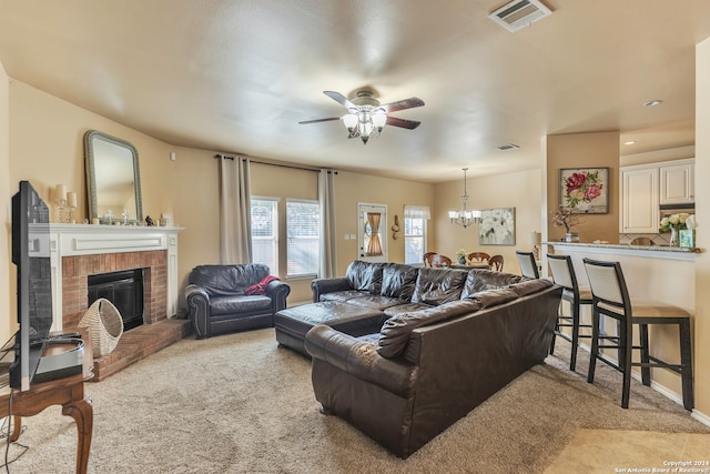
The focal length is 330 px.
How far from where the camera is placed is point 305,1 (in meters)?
1.85

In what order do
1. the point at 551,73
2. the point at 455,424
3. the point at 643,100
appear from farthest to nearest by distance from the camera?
the point at 643,100 → the point at 551,73 → the point at 455,424

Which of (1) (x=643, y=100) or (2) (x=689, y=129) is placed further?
(2) (x=689, y=129)

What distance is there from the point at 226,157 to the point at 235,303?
2.43m

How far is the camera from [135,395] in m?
2.71

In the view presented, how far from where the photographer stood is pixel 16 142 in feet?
9.35

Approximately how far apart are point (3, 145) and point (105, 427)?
2.40m

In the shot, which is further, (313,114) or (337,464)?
(313,114)

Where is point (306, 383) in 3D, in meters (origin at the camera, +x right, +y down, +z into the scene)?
(-0.42, 1.29, 2.89)

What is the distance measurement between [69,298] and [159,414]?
67.4 inches

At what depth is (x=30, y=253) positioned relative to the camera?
1389mm

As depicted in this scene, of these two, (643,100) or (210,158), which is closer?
(643,100)

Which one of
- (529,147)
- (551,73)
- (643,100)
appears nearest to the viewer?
(551,73)

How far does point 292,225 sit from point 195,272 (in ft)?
6.41

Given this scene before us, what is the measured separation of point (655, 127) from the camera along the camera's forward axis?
13.5 ft

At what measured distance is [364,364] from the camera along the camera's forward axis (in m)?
1.98

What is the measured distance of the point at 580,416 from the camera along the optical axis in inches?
91.7

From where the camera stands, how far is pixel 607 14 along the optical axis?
1.98 meters

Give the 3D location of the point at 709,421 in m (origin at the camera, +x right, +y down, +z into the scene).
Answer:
(2.38, 1.24, 2.21)

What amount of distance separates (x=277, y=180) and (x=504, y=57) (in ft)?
14.5

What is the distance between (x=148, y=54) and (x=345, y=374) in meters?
2.68

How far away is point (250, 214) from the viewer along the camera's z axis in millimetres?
5508

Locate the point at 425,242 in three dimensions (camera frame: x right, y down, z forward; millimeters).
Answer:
(1892, 149, 8828)
